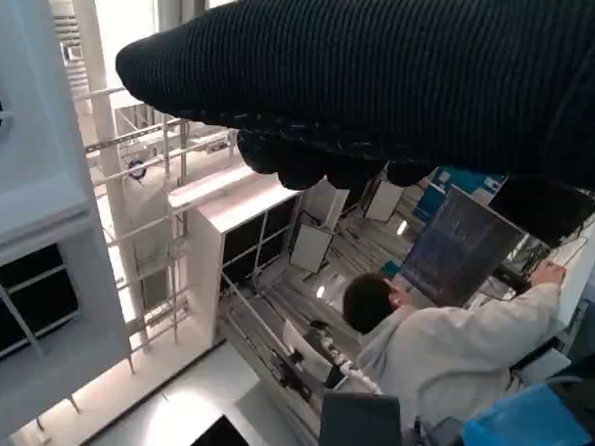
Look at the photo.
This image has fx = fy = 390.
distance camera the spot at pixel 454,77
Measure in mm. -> 54 millimetres.
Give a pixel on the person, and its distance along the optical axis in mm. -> 430,355, 949 millimetres
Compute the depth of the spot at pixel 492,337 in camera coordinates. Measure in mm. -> 892 millimetres.
